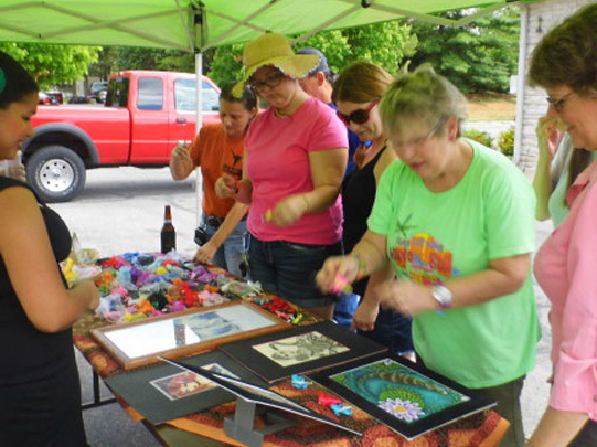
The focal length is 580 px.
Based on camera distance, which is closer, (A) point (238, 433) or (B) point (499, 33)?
(A) point (238, 433)

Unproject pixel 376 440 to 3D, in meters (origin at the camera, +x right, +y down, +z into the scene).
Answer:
(0.17, 0.48, 1.32)

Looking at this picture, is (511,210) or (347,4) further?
(347,4)

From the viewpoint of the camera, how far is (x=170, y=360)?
151cm

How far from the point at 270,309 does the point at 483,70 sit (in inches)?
1149

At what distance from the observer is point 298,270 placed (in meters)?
2.56

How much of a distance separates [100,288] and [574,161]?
1902 mm

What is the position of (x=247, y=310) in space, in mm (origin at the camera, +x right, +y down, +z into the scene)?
(-187, 320, 2158)

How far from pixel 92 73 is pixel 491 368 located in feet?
154

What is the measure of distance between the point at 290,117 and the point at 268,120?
14 centimetres

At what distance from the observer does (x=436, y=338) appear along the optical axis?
5.65ft

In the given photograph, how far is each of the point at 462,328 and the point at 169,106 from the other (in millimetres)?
8078

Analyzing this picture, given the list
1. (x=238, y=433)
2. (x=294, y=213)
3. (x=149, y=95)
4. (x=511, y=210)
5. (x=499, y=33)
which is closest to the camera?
(x=238, y=433)

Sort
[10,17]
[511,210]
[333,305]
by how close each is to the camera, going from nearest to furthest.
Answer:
[511,210] → [333,305] → [10,17]

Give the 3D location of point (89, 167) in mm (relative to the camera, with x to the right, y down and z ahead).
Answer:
(-3184, -861, 8885)

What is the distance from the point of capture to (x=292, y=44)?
454 cm

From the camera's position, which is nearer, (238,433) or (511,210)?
(238,433)

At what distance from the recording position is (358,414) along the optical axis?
55.4 inches

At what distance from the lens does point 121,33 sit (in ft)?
16.5

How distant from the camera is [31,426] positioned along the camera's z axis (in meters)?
1.48

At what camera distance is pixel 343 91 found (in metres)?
2.30

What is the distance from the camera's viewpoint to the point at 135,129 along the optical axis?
892 cm

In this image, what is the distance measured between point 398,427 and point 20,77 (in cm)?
126
